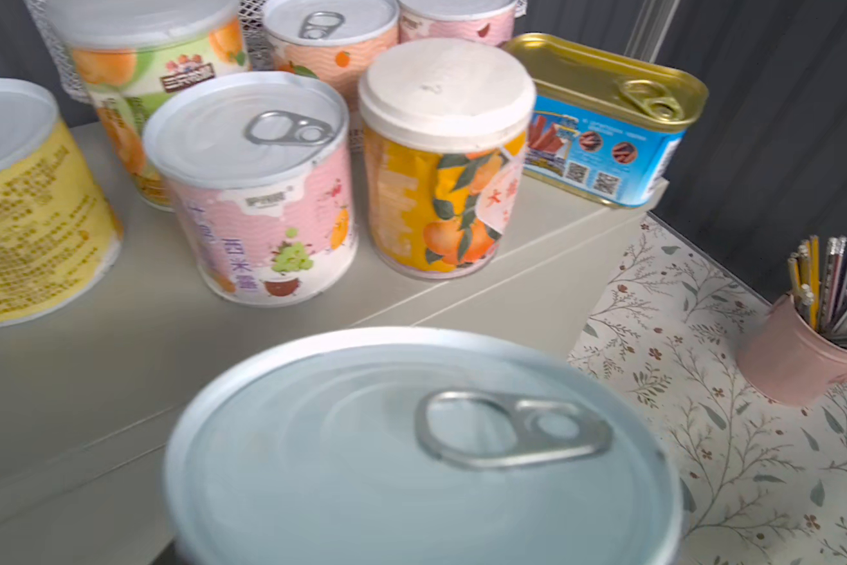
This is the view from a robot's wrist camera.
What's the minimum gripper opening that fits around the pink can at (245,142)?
64 mm
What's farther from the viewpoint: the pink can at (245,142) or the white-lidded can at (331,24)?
the white-lidded can
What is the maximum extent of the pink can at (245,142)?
94 mm
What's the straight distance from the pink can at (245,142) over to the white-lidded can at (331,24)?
107 mm
